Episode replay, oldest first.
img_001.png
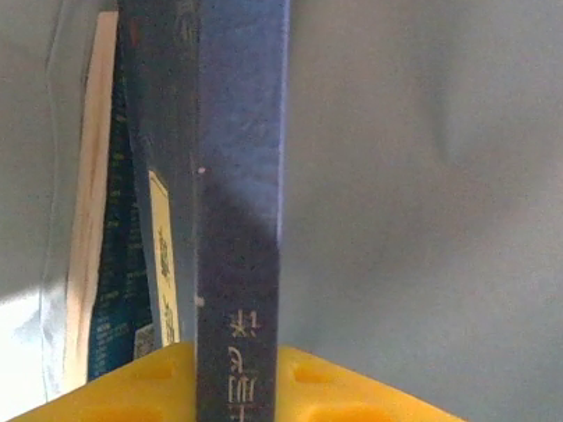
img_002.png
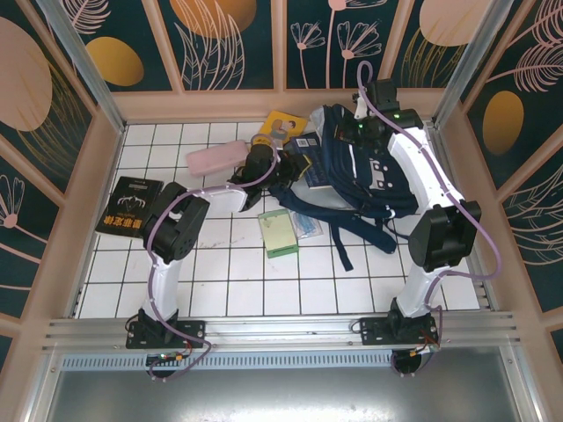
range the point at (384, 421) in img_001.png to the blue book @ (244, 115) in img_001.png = 45 millimetres
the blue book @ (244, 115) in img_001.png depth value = 52 millimetres
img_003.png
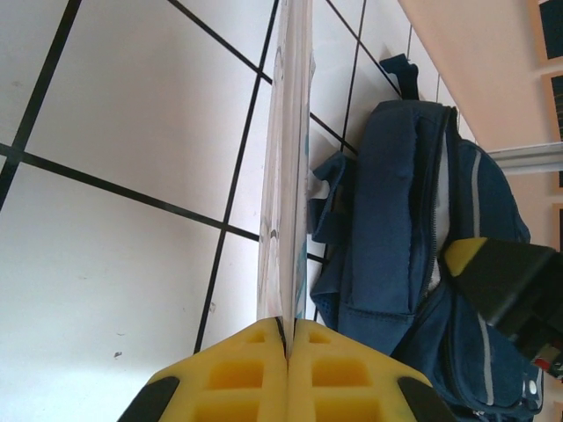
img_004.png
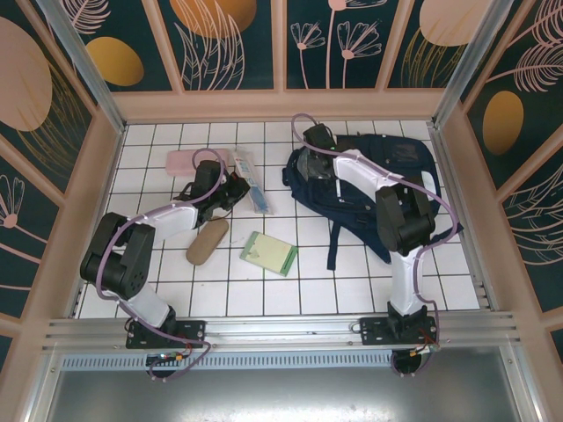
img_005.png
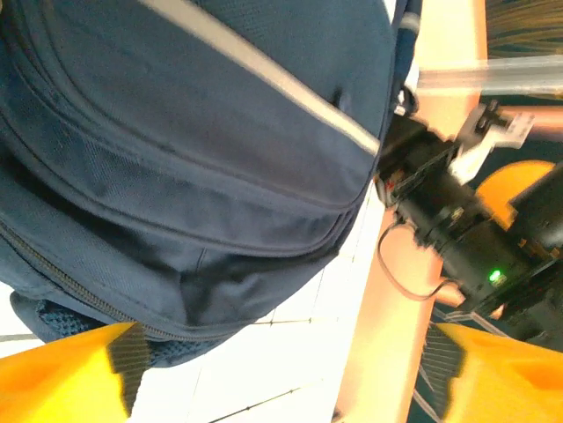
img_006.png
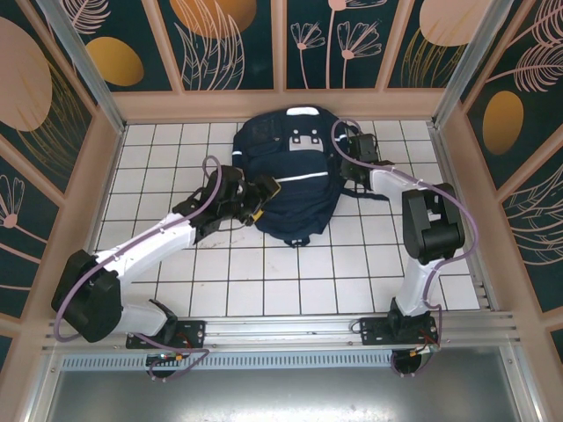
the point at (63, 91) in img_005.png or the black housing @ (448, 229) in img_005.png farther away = The black housing @ (448, 229) in img_005.png
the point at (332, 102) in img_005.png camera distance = 216 millimetres
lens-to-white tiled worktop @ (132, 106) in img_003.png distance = 156 millimetres
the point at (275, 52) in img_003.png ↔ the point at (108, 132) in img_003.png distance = 128 millimetres
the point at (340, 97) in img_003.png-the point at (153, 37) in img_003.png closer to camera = The point at (153, 37) in img_003.png
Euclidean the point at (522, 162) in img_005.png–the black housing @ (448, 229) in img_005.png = 485 millimetres
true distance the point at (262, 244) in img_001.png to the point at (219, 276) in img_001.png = 6 millimetres
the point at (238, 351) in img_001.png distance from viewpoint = 58 millimetres
